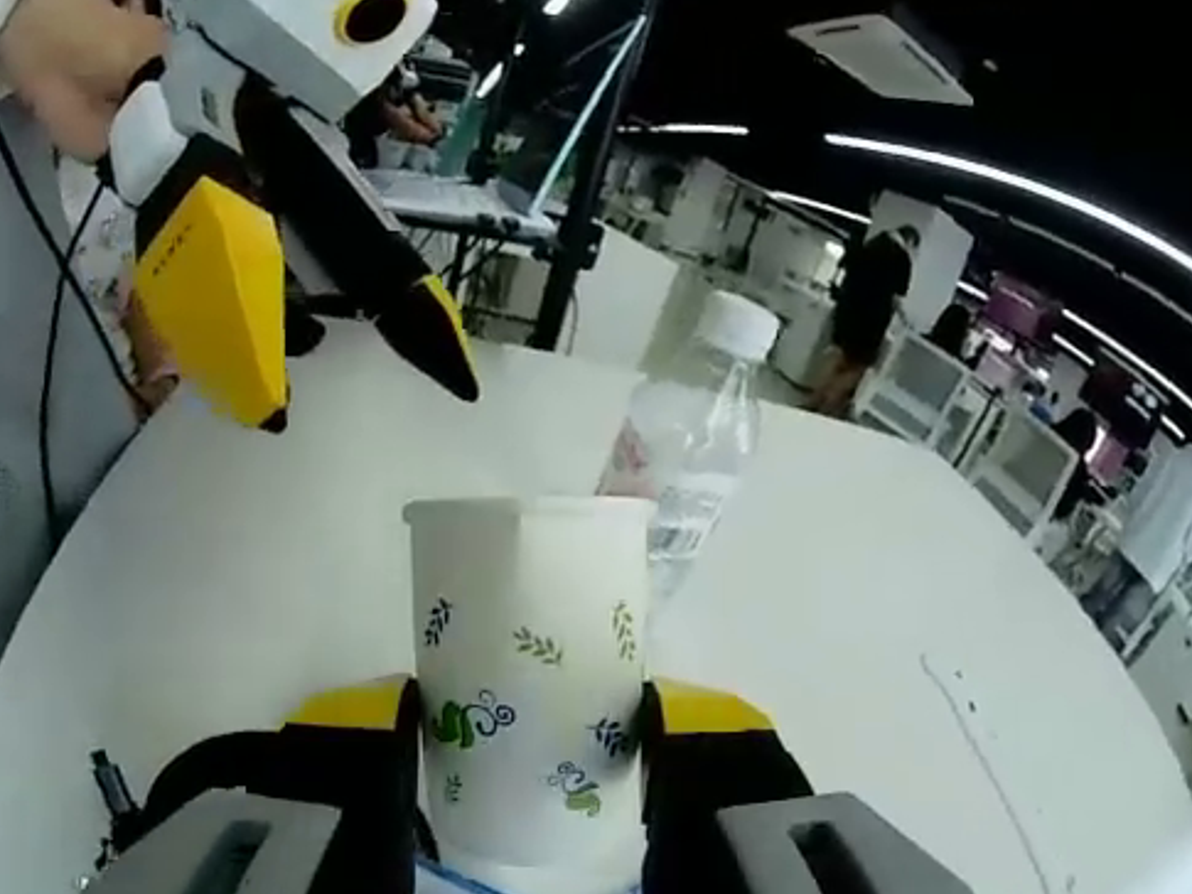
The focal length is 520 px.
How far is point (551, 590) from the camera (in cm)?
9.3
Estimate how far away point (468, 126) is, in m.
1.27
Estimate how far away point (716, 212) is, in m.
4.58
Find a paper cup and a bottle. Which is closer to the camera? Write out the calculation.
Paper cup: at (532, 588), depth ≈ 9.3 cm
Bottle: at (684, 448), depth ≈ 20.4 cm
Comparison: 9.3 < 20.4
Closer: paper cup
